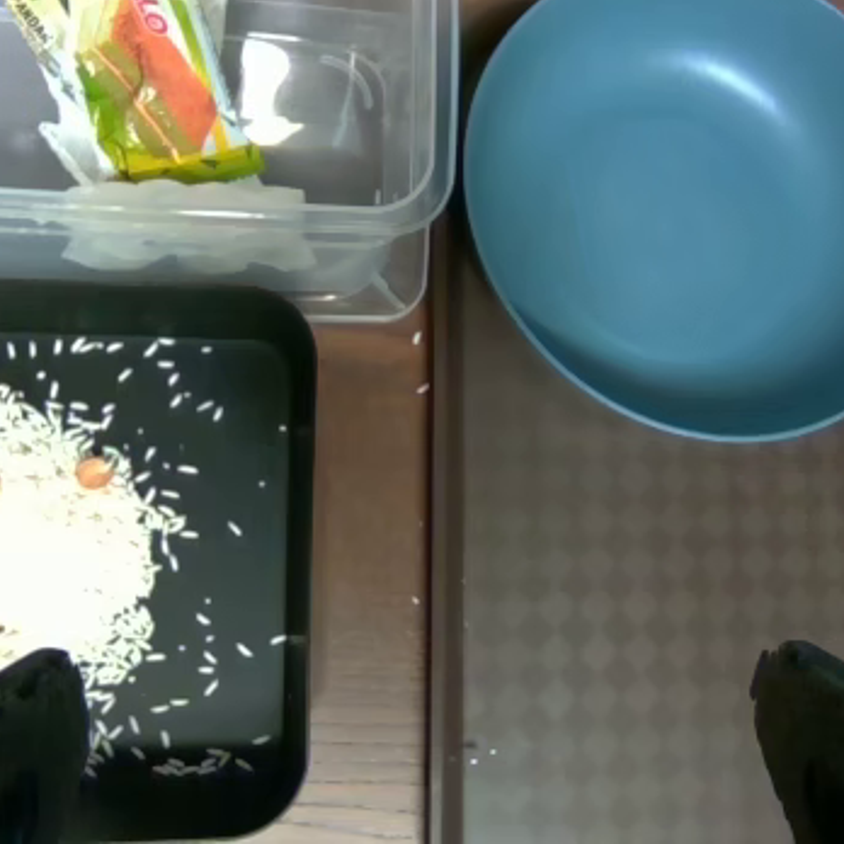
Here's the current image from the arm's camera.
Would you say the snack wrapper is left or right of the gripper? -> It's left for the snack wrapper.
What's the tool-frame vertical offset between the gripper's line and the snack wrapper (inches)? -> 2.7 inches up.
The snack wrapper: still ahead of the fingertips after they advance 19 inches in the direction they face? -> No.
